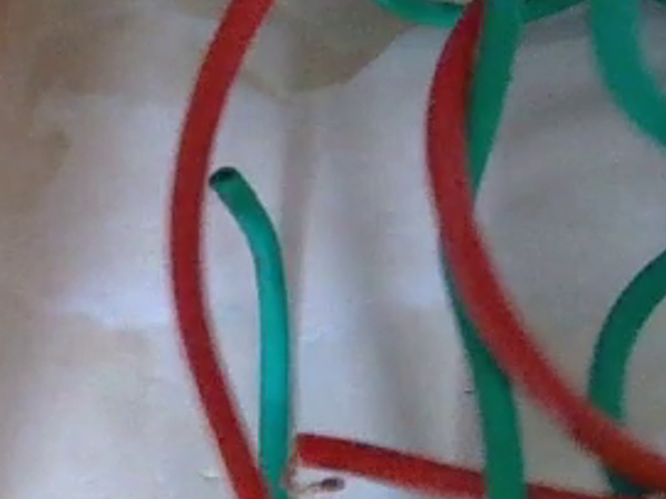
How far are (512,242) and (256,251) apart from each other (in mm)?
30

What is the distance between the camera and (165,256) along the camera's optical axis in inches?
4.24

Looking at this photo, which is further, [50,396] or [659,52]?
[659,52]

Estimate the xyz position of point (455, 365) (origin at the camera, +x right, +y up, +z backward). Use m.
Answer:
(0.013, -0.013, -0.109)

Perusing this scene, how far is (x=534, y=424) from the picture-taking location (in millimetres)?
108

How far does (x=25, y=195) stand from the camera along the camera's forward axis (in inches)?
4.24

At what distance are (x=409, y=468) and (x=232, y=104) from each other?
47 millimetres

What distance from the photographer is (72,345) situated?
10.2 centimetres

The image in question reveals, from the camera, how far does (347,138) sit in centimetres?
11.7

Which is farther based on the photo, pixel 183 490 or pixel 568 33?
pixel 568 33

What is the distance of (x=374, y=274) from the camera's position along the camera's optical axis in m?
0.111

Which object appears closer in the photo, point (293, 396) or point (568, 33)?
point (293, 396)

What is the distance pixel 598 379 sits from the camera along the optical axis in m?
0.109

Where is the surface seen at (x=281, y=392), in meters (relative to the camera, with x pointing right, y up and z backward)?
(-0.006, -0.015, -0.104)

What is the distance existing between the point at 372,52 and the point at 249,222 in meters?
0.029

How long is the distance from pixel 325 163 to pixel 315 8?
21 mm

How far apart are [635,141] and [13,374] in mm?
78

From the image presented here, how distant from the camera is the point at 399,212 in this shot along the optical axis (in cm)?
11.4

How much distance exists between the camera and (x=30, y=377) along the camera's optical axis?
0.329 feet

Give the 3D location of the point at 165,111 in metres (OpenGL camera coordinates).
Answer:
(-0.020, 0.016, -0.114)

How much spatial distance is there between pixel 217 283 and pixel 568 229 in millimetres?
41
